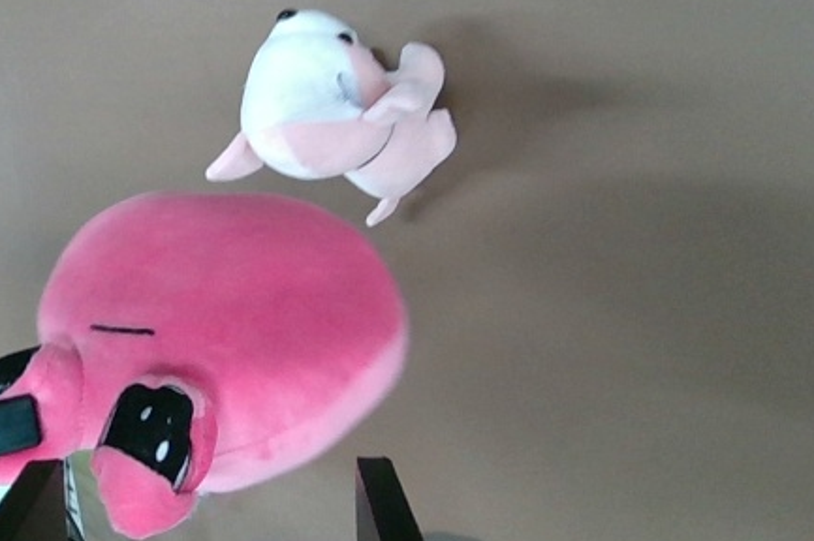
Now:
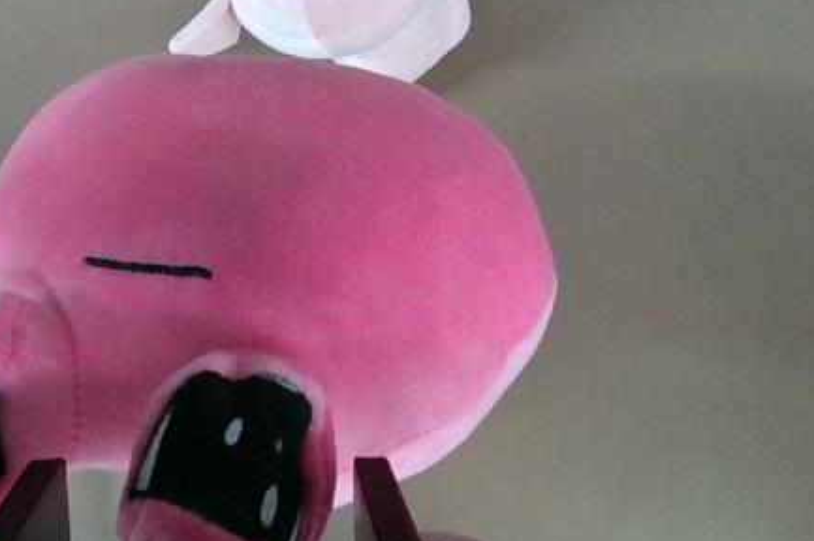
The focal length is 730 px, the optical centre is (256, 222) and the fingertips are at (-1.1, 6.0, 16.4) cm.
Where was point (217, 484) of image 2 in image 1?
[134, 439]
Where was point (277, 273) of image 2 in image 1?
[190, 331]
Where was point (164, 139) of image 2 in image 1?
[135, 254]
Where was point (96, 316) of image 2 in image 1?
[95, 358]
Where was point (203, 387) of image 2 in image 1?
[133, 392]
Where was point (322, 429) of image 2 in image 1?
[203, 416]
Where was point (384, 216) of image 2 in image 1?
[255, 296]
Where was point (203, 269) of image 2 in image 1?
[150, 330]
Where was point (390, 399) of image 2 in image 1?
[260, 404]
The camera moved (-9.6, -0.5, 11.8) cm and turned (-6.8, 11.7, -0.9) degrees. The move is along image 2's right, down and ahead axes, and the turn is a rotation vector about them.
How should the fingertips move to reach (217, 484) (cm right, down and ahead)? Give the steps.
Same point in image 1: (134, 439)
Lens distortion: small
Corrected for the turn = (134, 439) rotated by (6.8, -11.7, 0.9) degrees = (-24, 354)
Disparity in x = -24 - 217 = -241 px
Pixels from centre = -24 - 256 = -280 px
Depth = (focal length × move right - pixels from centre × move ahead) / disparity = (730 × (-9.6) - (-280) × 11.8) / (-241) = (-7008 - (-3304)) / (-241) = -3704 / (-241) = 15.4 cm
Right of the camera = (x - centre x) × depth / focal length = (217 - 256) × 15.4 / 730 = -0.8 cm
Down from the camera = (y - centre y) × depth / focal length = (484 - 222) × 15.4 / 730 = 5.5 cm
From the fingertips = (right, down, depth) - fingertips = (-0.8, 5.5, 15.4) - (-1.1, 6.0, 16.4) = (0.3, -0.5, -1.0) cm
Between the fingers? yes
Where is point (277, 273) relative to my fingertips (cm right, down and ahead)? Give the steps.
Same point in image 1: (190, 331)
Lens distortion: small
Corrected for the turn = (190, 331) rotated by (6.8, -11.7, 0.9) degrees = (35, 244)
Disparity in x = 35 - 277 = -242 px
Pixels from centre = 35 - 256 = -221 px
Depth = (focal length × move right - pixels from centre × move ahead) / disparity = (730 × (-9.6) - (-221) × 11.8) / (-242) = (-7008 - (-2607.8)) / (-242) = -4400.2 / (-242) = 18.2 cm
Right of the camera = (x - centre x) × depth / focal length = (277 - 256) × 18.2 / 730 = 0.5 cm
Down from the camera = (y - centre y) × depth / focal length = (273 - 222) × 18.2 / 730 = 1.3 cm
From the fingertips = (right, down, depth) - fingertips = (0.5, 1.3, 18.2) - (-1.1, 6.0, 16.4) = (1.6, -4.7, 1.8) cm
Between the fingers? no
